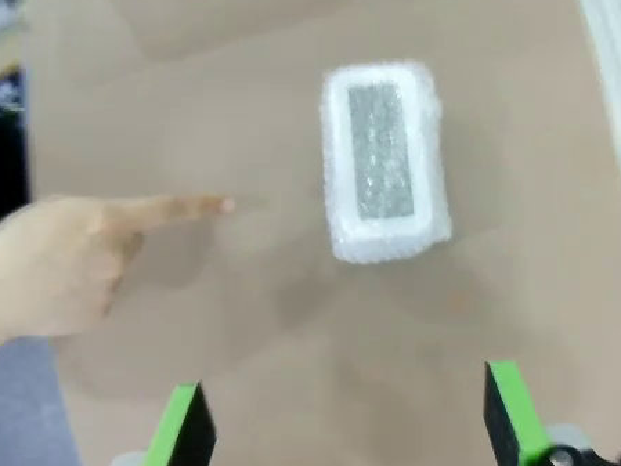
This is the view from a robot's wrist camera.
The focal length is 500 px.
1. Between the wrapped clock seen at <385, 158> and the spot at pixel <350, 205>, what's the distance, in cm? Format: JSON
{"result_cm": 4.3}
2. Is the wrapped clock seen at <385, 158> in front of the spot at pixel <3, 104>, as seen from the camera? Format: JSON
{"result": true}
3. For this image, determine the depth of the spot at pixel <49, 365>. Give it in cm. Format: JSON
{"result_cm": 162.0}
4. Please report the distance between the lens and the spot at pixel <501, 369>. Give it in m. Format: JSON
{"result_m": 0.125}
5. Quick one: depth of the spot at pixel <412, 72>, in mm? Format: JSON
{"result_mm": 372}
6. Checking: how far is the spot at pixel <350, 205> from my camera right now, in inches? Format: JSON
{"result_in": 14.3}
